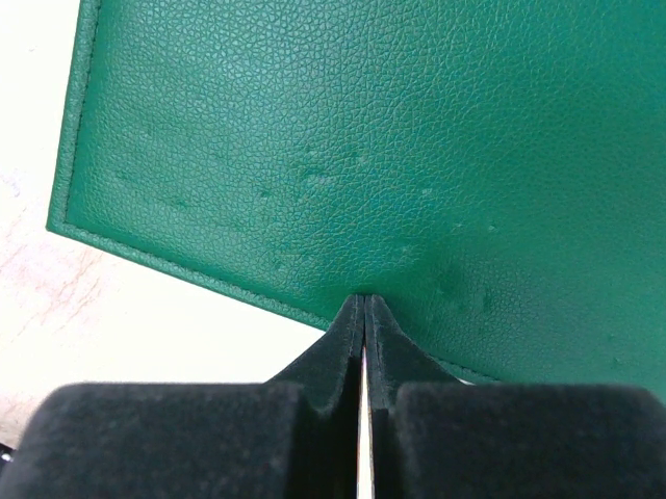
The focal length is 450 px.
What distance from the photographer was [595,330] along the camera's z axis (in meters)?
0.14

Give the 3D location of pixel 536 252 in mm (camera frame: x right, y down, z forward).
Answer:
(64, 1, 137)

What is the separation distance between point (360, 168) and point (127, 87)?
72 millimetres

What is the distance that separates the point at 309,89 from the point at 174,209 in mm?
57

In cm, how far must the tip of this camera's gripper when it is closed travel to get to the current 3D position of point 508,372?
5.6

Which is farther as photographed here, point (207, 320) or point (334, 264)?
point (207, 320)

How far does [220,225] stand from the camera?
148 millimetres

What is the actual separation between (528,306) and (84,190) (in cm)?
14.7

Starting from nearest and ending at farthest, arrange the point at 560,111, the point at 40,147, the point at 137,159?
1. the point at 560,111
2. the point at 137,159
3. the point at 40,147

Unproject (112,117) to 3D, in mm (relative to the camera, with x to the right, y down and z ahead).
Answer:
(-65, -39, 140)

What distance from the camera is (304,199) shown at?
0.464 feet

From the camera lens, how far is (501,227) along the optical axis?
13.6 cm

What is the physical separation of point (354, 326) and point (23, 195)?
0.22m

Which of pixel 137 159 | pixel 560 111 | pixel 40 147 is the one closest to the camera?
pixel 560 111

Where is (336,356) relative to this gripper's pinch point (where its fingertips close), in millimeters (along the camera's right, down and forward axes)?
(-9, 4, -57)

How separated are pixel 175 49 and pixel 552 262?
0.422 feet

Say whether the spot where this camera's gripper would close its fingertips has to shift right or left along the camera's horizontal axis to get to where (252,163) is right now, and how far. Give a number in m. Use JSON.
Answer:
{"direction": "left", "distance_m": 0.035}

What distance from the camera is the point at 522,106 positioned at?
124 millimetres

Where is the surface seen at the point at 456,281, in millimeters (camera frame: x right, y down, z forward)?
(40, 10, 143)

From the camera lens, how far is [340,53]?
0.416 ft

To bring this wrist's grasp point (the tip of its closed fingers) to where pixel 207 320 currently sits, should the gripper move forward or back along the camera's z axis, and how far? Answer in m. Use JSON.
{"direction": "forward", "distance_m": 0.113}

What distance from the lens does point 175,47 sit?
5.18 inches

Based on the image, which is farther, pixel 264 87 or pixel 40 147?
pixel 40 147

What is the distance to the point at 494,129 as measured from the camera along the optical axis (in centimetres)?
12.8

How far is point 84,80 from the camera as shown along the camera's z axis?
0.14m

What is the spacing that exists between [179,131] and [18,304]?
200 mm
